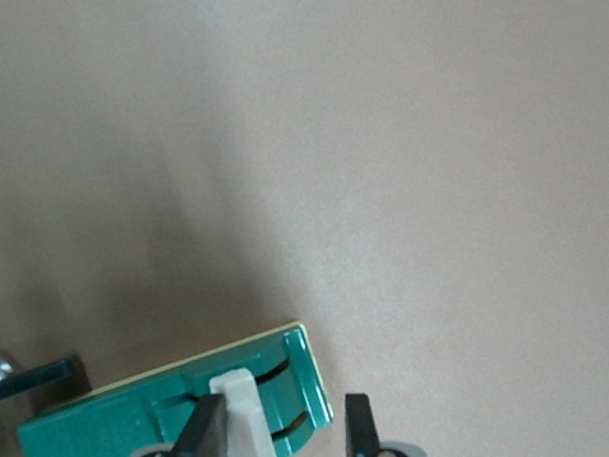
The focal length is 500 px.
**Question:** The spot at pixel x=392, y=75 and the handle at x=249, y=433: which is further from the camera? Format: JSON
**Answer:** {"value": "spot at pixel x=392, y=75"}

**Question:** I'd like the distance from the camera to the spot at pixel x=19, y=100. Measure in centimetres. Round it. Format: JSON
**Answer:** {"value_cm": 23}

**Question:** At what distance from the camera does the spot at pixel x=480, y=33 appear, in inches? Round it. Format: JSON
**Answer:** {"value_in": 10}

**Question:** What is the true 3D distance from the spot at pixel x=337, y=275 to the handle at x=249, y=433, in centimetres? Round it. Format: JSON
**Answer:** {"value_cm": 10}

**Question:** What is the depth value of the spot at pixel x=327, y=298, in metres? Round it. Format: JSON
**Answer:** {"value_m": 0.23}

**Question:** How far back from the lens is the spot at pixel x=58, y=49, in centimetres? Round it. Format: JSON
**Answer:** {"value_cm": 23}

